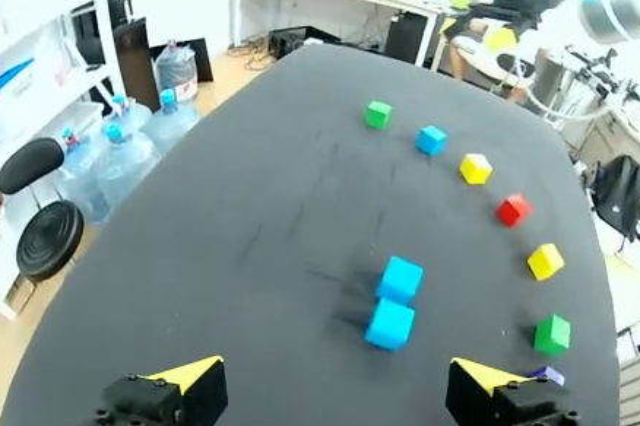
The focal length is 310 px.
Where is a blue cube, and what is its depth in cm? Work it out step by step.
Position in the image: (390, 324)
Endpoints: (372, 319), (410, 332)
Size in the image = √((410 − 372)² + (332 − 319)²) = 40 px
Physical size ≈ 3.2 cm
Depth = focal length × physical size / size in the image = 310 × 3.2 / 40 = 24.8 cm
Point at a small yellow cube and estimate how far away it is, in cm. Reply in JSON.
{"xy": [475, 167], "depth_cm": 38.0}
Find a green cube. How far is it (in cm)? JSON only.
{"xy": [553, 334], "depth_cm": 24.6}
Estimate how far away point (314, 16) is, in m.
2.53
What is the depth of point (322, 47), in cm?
65.1
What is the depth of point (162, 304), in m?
0.25
